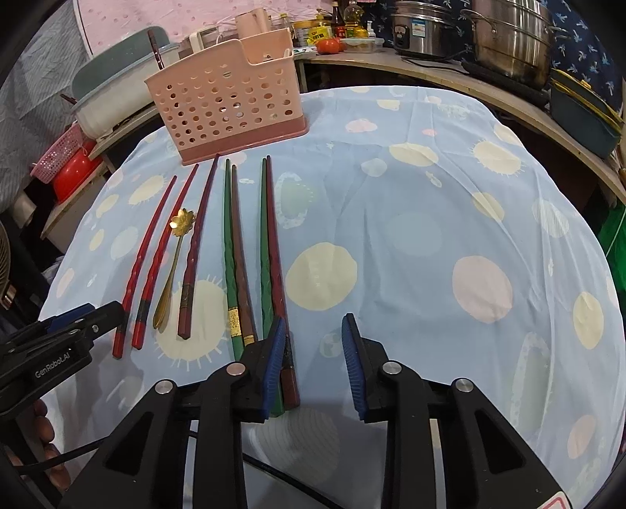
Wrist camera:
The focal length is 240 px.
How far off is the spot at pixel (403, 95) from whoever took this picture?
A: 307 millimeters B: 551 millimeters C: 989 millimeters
A: 307 millimeters
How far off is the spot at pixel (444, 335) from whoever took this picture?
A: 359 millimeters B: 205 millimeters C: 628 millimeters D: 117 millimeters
D: 117 millimeters
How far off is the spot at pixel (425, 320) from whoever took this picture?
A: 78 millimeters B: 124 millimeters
B: 124 millimeters
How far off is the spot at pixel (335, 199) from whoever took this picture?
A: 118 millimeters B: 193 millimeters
B: 193 millimeters
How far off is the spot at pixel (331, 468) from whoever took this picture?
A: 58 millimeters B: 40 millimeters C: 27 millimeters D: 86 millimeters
D: 86 millimeters
